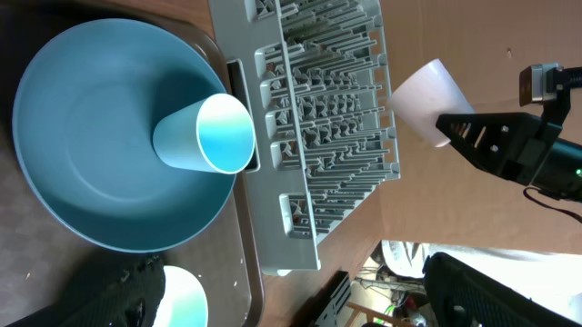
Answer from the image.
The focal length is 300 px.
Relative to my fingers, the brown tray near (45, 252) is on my left.
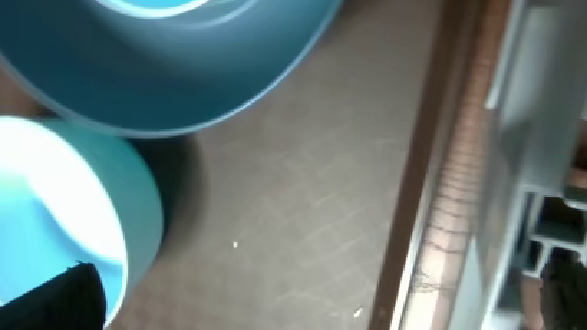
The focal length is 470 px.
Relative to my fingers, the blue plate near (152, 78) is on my left.
